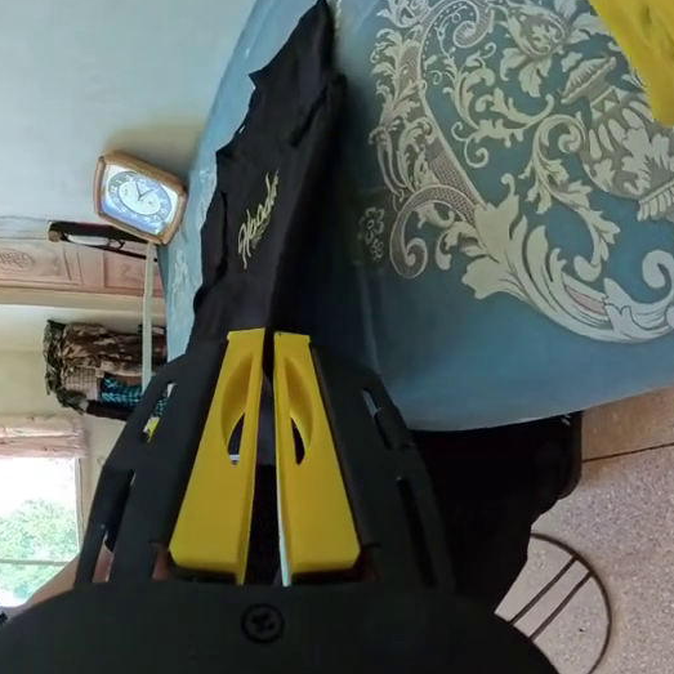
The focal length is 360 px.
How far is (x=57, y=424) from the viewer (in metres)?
2.556

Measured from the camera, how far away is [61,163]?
100.9 centimetres

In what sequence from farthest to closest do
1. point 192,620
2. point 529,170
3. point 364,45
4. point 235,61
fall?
point 235,61
point 364,45
point 529,170
point 192,620

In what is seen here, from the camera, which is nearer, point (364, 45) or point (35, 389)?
point (364, 45)

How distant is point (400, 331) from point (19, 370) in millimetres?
3753

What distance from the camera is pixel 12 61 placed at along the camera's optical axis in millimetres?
570

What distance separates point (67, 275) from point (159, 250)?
3.389ft

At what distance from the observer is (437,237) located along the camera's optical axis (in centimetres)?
27.9

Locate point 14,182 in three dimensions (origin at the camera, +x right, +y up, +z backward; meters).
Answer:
(-1.270, 0.656, -0.991)

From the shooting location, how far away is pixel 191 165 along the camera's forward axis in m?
1.168

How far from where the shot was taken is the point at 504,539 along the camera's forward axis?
14.61 inches

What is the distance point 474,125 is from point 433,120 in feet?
0.165

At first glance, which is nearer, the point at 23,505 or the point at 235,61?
the point at 235,61

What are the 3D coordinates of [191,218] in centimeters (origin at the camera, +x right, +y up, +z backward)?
(-48.5, 41.1, -112.2)

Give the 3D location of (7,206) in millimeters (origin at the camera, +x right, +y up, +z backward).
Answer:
(-1430, 607, -1090)

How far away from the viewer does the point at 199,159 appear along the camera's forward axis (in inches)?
42.38

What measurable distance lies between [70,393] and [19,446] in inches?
38.24

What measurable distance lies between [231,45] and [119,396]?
104.36 inches

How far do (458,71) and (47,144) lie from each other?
1.391m

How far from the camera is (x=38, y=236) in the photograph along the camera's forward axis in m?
1.388

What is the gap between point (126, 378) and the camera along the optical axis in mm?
2421

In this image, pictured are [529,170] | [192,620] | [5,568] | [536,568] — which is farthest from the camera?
[5,568]

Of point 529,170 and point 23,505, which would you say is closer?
point 529,170
